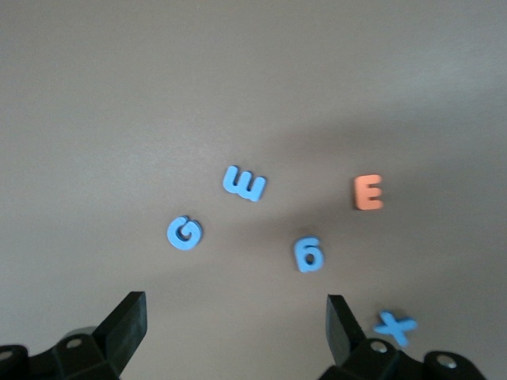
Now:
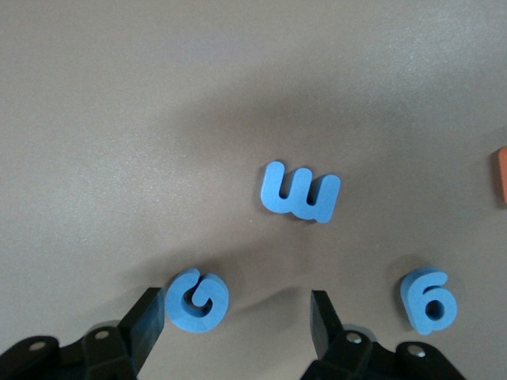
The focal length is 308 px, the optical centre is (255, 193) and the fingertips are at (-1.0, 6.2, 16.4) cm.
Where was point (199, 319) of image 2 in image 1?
[183, 242]
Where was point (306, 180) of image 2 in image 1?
[247, 177]
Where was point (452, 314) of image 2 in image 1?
[320, 262]
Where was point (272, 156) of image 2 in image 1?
[232, 163]
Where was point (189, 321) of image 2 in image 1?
[178, 243]
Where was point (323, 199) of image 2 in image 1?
[255, 189]
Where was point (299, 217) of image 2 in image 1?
[241, 196]
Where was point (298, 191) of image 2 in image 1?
[242, 183]
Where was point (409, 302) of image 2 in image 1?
[297, 253]
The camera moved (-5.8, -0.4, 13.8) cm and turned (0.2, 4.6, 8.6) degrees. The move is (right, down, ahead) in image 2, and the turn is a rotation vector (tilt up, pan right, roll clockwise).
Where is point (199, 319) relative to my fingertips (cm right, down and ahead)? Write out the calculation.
In image 1: (183, 242)
Lens distortion: small
With the camera's turn undone = (183, 242) rotated by (-0.2, -4.6, -8.6) degrees = (165, 256)
Disparity in y = 256 - 319 = -63 px
Pixels from centre = 256 - 193 = 63 px
Depth = (focal length * move down - pixels from centre * move ahead) / disparity = (308 * (-0.4) - 63 * 13.8) / (-63) = (-123.2 - 869.4) / (-63) = -992.6 / (-63) = 15.8 cm
Right of the camera = (x - centre x) * depth / focal length = (199 - 255) * 15.8 / 308 = -2.9 cm
Down from the camera = (y - centre y) * depth / focal length = (319 - 193) * 15.8 / 308 = 6.5 cm
Offset = (right, down, depth) - fingertips = (-2.9, 6.5, 15.8) - (-1.0, 6.2, 16.4) = (-1.9, 0.3, -0.6) cm
Between the fingers? yes
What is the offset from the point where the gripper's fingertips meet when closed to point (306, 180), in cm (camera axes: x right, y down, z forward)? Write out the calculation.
In image 1: (247, 177)
Lens distortion: small
With the camera's turn undone = (247, 177) rotated by (-0.2, -4.6, -8.6) degrees = (220, 181)
Disparity in x = 220 - 306 = -86 px
Pixels from centre = 220 - 255 = -35 px
Depth = (focal length * move right - pixels from centre * move ahead) / disparity = (308 * (-5.8) - (-35) * 13.8) / (-86) = (-1786.4 - (-483)) / (-86) = -1303.4 / (-86) = 15.2 cm
Right of the camera = (x - centre x) * depth / focal length = (306 - 255) * 15.2 / 308 = 2.5 cm
Down from the camera = (y - centre y) * depth / focal length = (180 - 193) * 15.2 / 308 = -0.6 cm
Offset = (right, down, depth) - fingertips = (2.5, -0.6, 15.2) - (-1.0, 6.2, 16.4) = (3.5, -6.8, -1.2) cm
Between the fingers? no
